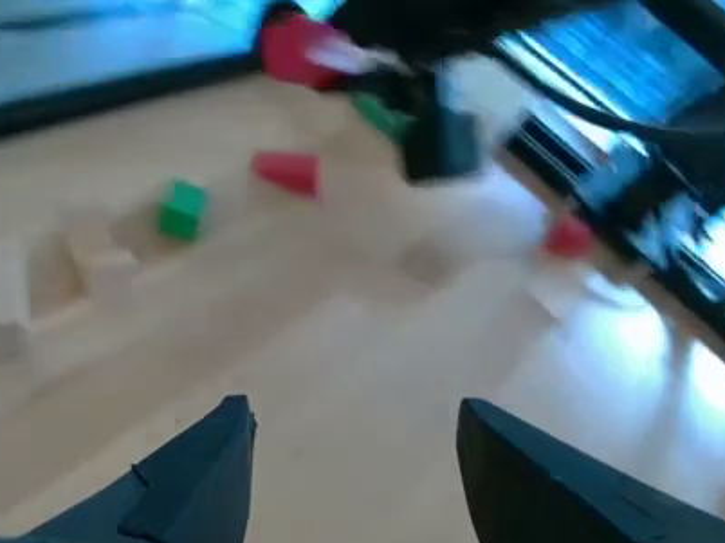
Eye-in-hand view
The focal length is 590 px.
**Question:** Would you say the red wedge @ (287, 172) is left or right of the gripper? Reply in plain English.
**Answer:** My answer: left.

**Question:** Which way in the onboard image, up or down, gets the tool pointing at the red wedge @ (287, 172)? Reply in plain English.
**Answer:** Up, in the image.

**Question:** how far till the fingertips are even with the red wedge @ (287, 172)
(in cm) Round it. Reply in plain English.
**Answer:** Around 44 centimeters forward.

